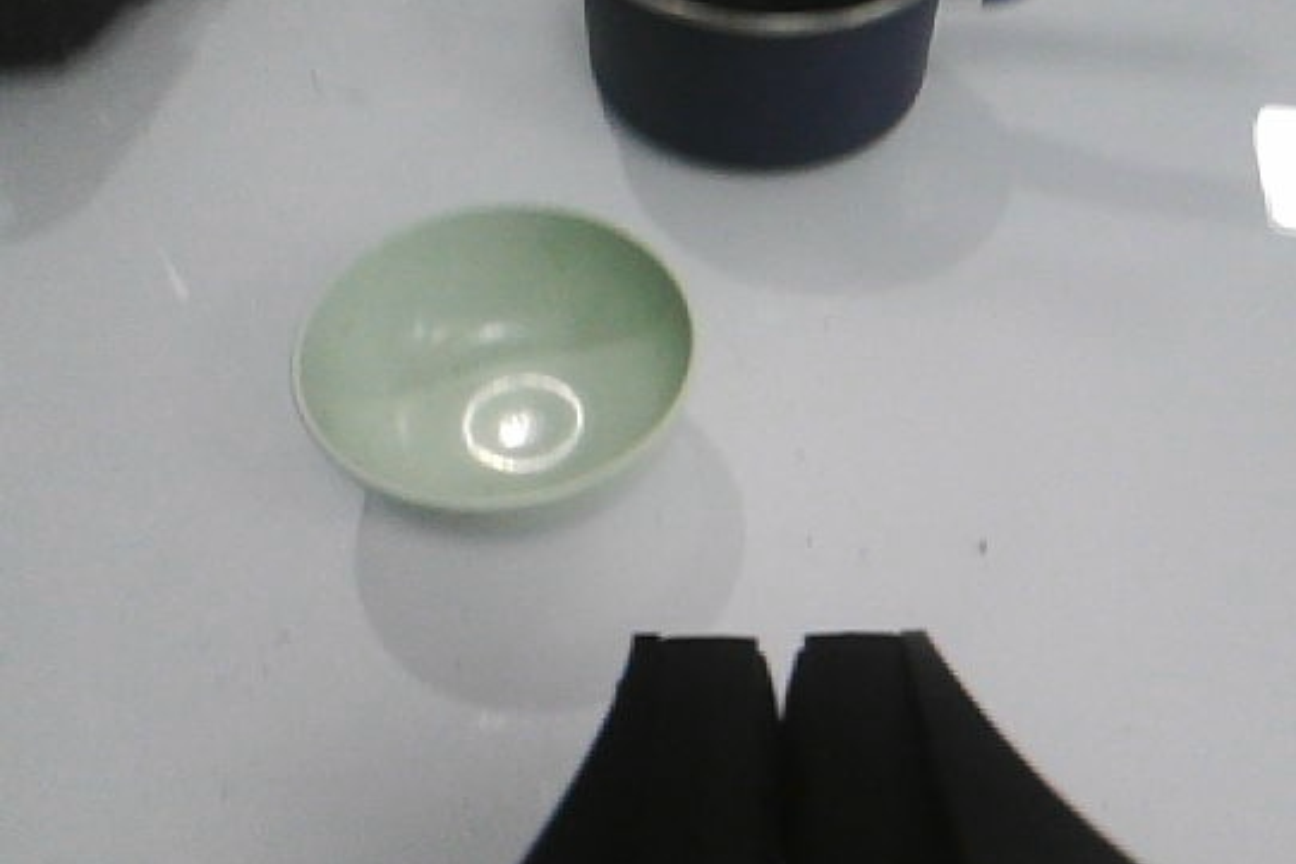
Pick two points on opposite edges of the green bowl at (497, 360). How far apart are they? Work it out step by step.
Real size ≈ 13.5 cm
Opposite edges: (293, 360), (688, 360)
Size in the image = 688 - 293 = 395 px
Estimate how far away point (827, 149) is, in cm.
53.0
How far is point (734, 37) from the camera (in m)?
0.467
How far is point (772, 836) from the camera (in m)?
0.088
